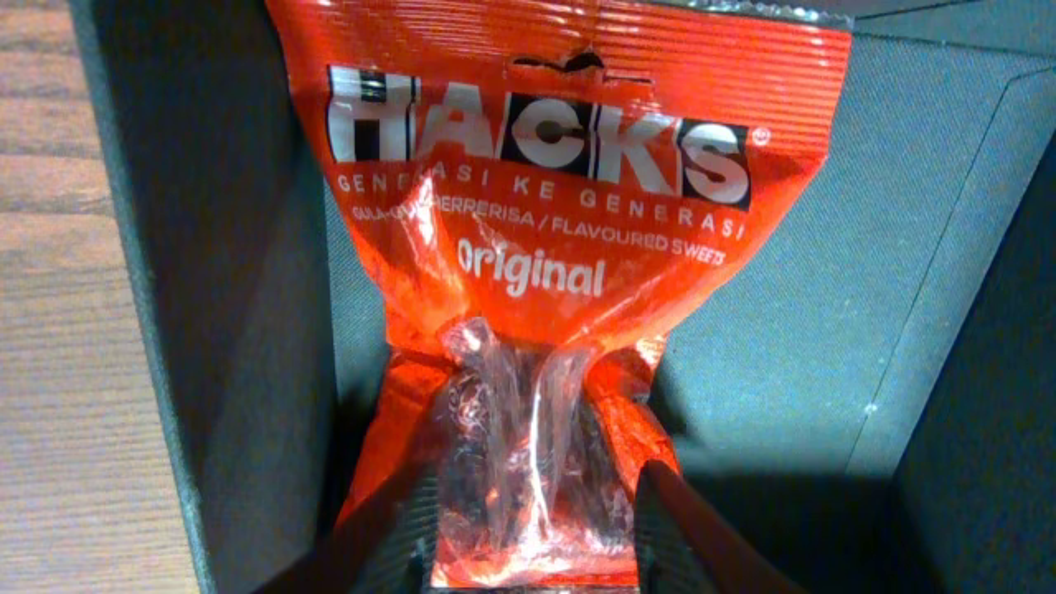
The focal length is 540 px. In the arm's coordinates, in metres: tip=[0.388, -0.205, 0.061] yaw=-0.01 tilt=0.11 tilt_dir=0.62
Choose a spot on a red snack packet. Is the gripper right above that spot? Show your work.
Red snack packet: pixel (570, 146)
Spot straight below the gripper: (519, 417)
Error right in the picture: about 0.010 m
Error up in the picture: about 0.056 m
Picture right, in the arm's axes = (cos(yaw), sin(yaw)) = (cos(-0.01), sin(-0.01)) = (1.000, -0.010)
Picture up, in the arm's axes = (-sin(yaw), cos(yaw)) = (0.010, 1.000)
Move = error right * picture right + error up * picture up = 0.010 * (1.000, -0.010) + 0.056 * (0.010, 1.000) = (0.011, 0.056) m
Target = tip + move = (0.388, -0.205) + (0.011, 0.056) = (0.399, -0.149) m
Distance to move = sqrt(0.011^2 + 0.056^2) = 0.057 m
Lined up (within 0.02 m)? 0.057 >= 0.02, so no
